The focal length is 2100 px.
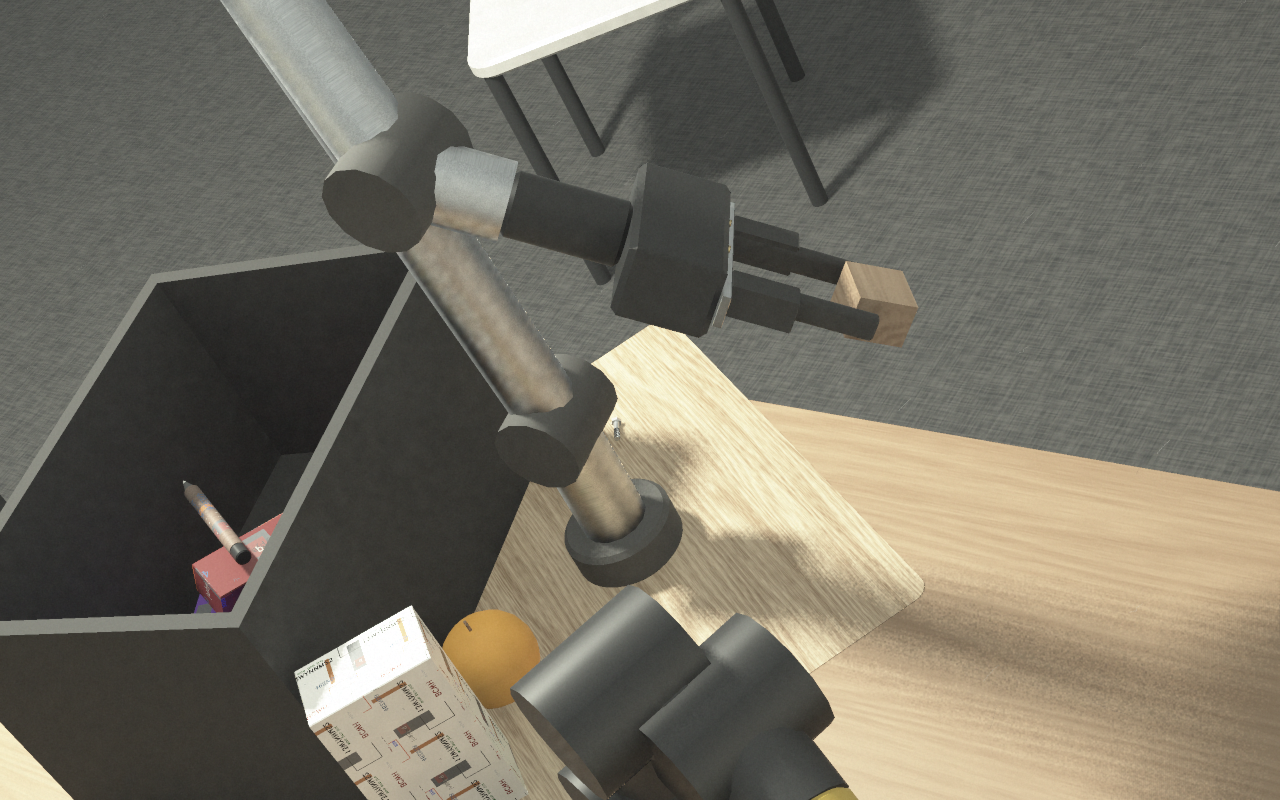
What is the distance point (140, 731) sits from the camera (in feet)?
5.132

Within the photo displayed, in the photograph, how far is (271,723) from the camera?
58.99 inches

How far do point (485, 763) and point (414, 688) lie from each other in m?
0.094

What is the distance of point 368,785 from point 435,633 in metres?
0.190

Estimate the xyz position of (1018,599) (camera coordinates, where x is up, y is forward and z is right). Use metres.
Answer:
(-0.138, 1.455, 0.263)

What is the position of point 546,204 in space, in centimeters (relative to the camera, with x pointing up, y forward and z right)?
(12.1, 129.2, -5.8)

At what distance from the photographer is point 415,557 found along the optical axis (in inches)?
63.18

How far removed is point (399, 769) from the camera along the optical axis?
4.773 ft

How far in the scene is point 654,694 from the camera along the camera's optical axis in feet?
3.688

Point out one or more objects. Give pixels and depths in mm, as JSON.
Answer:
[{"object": "box", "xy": [406, 718], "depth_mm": 1432}, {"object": "block", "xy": [878, 299], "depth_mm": 1310}]

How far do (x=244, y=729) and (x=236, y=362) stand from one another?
0.433 meters

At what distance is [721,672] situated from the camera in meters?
1.129

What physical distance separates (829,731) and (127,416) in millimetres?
675

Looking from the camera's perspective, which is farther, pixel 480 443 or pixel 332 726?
pixel 480 443

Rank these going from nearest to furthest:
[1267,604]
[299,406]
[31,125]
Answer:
1. [1267,604]
2. [299,406]
3. [31,125]

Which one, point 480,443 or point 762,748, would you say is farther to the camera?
point 480,443

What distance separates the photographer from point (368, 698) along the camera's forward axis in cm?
141.2

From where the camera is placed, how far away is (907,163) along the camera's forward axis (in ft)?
11.008
